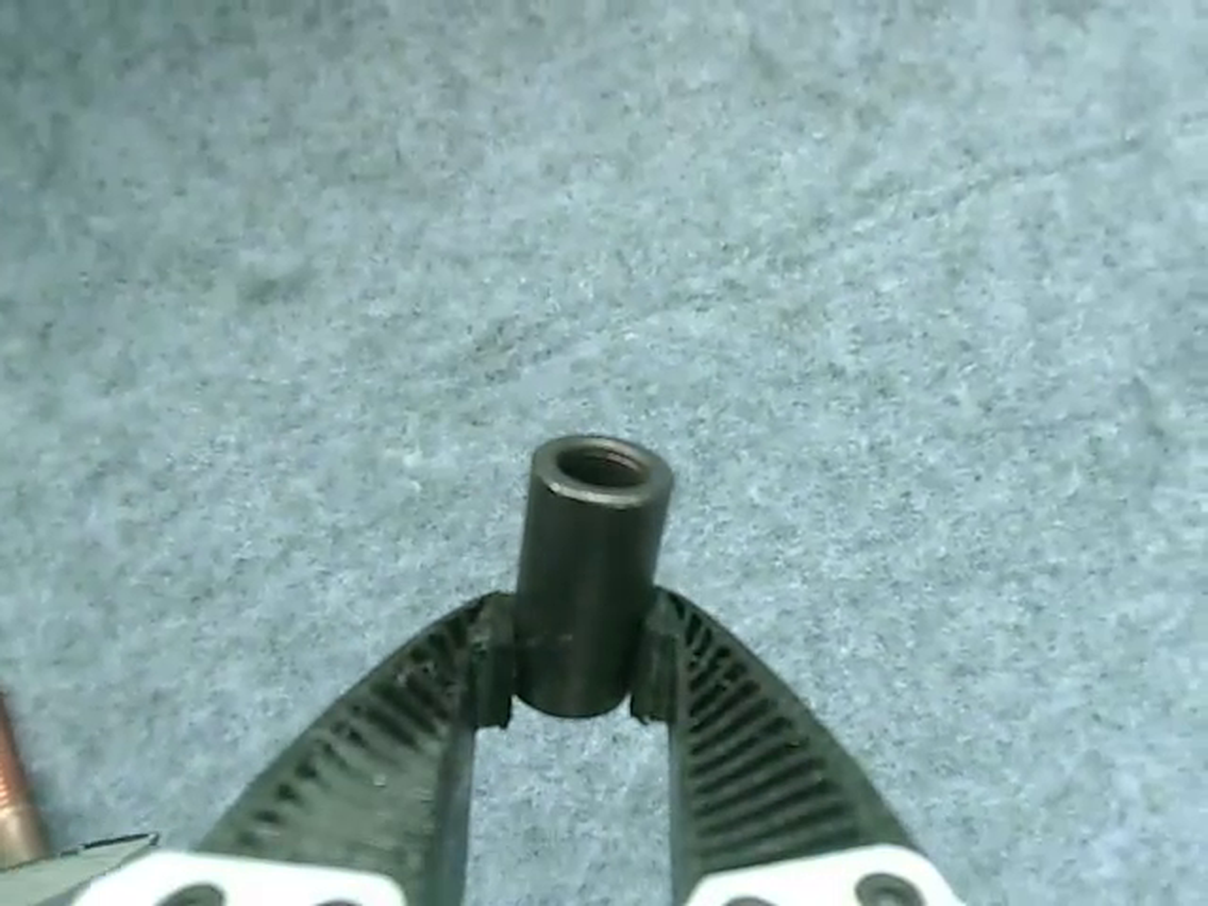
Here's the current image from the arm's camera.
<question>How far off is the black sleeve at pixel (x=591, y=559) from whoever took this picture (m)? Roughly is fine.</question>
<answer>~0.11 m</answer>
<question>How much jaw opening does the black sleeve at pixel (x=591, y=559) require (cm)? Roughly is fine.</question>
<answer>~2 cm</answer>
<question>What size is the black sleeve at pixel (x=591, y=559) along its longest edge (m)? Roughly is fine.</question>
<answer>~0.04 m</answer>
